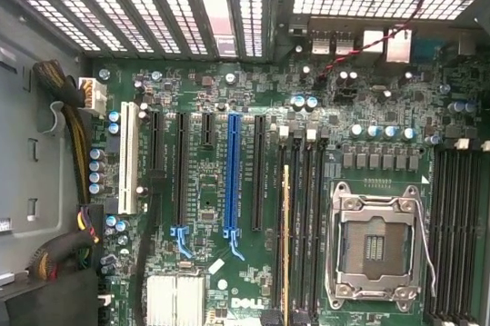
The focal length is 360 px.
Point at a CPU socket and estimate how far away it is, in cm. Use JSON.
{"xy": [374, 240], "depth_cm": 28.5}
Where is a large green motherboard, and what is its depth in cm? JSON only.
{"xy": [412, 103], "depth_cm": 28.3}
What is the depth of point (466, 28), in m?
0.251
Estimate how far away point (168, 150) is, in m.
0.285
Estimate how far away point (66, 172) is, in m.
0.266
